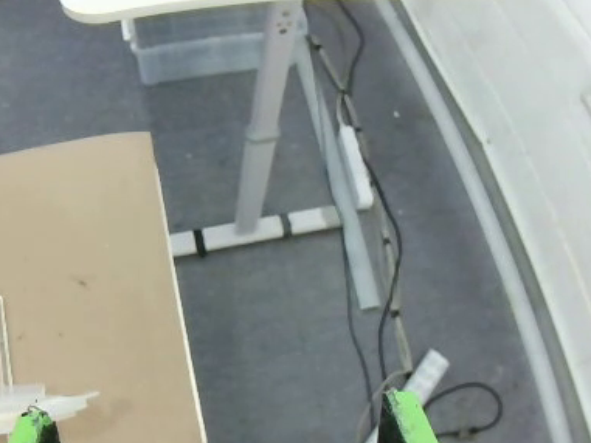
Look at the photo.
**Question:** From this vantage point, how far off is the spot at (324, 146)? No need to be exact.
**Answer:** About 182 centimetres

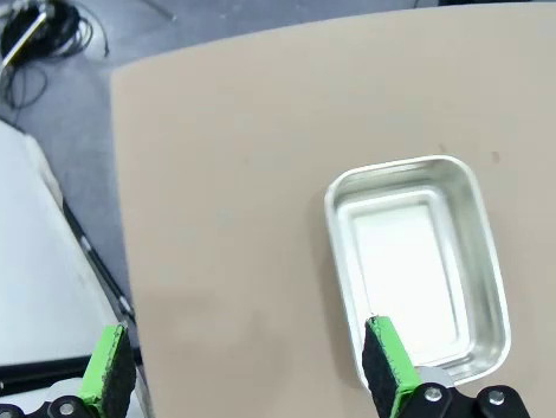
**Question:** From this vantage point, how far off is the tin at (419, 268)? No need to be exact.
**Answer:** About 37 centimetres

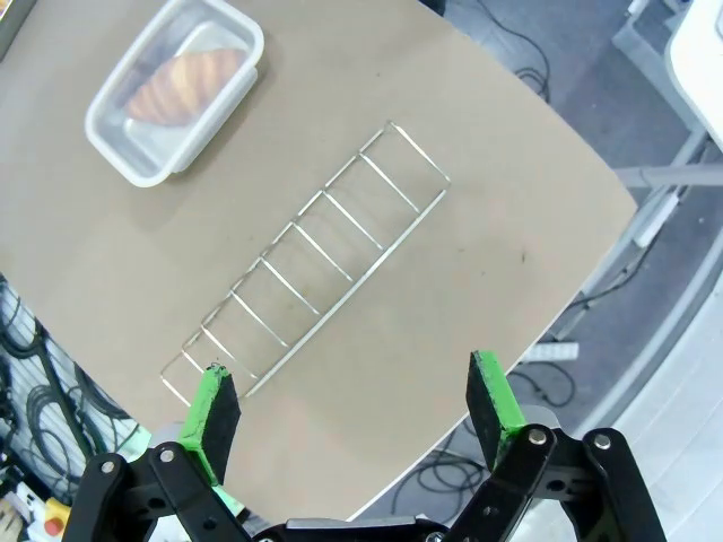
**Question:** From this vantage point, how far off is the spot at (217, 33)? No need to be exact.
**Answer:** About 40 centimetres

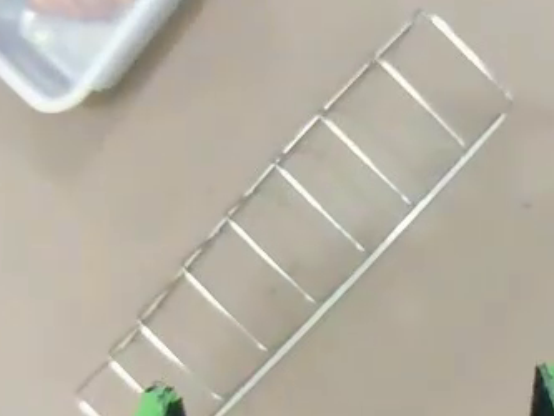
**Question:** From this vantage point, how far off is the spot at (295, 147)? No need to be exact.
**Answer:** About 41 centimetres

